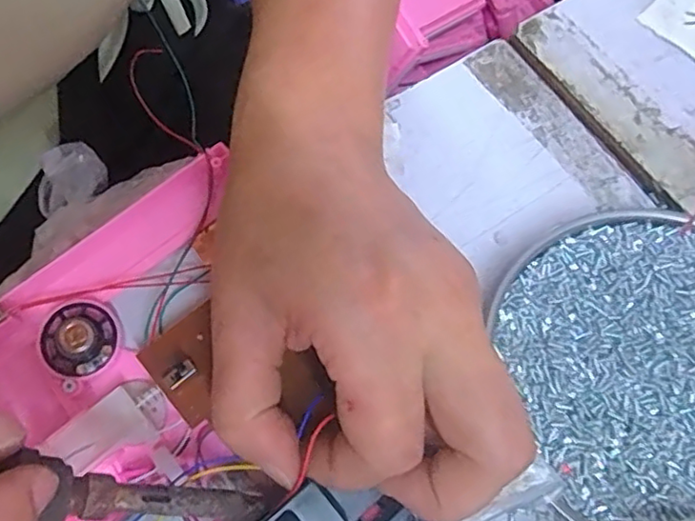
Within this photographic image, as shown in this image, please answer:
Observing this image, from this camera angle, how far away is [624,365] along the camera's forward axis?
0.273 meters

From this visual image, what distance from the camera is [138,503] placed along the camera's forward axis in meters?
0.175

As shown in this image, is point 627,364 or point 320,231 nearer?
point 320,231

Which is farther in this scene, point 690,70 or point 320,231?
point 690,70

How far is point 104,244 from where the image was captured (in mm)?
248

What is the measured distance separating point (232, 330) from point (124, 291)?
76 millimetres

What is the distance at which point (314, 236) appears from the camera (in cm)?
17.8

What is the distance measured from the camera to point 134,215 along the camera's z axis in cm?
25.3

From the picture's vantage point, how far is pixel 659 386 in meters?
0.271

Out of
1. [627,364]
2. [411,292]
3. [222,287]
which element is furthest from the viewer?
[627,364]

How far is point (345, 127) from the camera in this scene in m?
0.217

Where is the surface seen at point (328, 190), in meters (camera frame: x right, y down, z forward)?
(-0.007, -0.021, 0.192)

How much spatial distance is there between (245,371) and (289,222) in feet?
0.157

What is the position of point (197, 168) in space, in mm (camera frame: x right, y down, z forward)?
(-63, -39, 257)

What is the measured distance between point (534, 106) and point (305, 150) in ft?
0.555

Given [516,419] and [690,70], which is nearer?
[516,419]

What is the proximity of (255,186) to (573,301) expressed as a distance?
0.155m

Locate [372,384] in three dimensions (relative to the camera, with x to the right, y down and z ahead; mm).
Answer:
(6, 32, 166)

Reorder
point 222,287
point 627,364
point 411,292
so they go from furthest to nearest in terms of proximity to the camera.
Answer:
point 627,364 > point 222,287 > point 411,292

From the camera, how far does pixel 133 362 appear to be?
0.778 ft

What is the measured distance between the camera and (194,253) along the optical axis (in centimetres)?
25.4

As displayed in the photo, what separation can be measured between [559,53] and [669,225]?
0.351 ft
